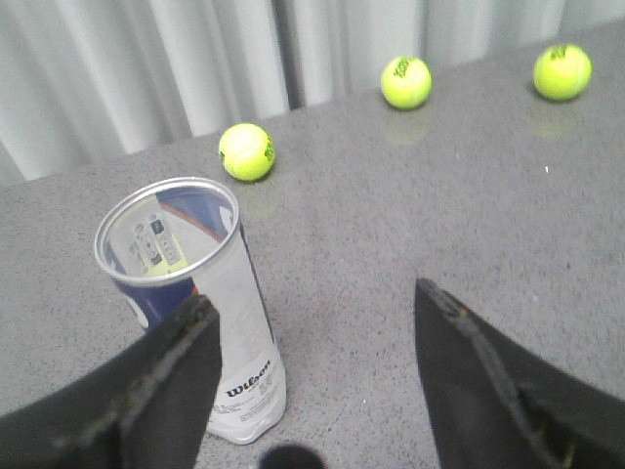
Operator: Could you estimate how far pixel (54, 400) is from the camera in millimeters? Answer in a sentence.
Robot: The depth is 71 mm.
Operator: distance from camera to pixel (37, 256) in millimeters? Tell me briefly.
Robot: 544 mm or so.
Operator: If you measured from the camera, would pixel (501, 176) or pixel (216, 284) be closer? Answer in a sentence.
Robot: The closer one is pixel (216, 284).
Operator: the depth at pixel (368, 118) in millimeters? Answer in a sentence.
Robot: That's 672 mm.
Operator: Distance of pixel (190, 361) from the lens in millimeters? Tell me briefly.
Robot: 96 mm from the camera.
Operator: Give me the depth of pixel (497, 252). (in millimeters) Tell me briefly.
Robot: Depth: 475 mm.
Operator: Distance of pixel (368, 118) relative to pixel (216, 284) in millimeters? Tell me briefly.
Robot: Somewhere around 477 mm.
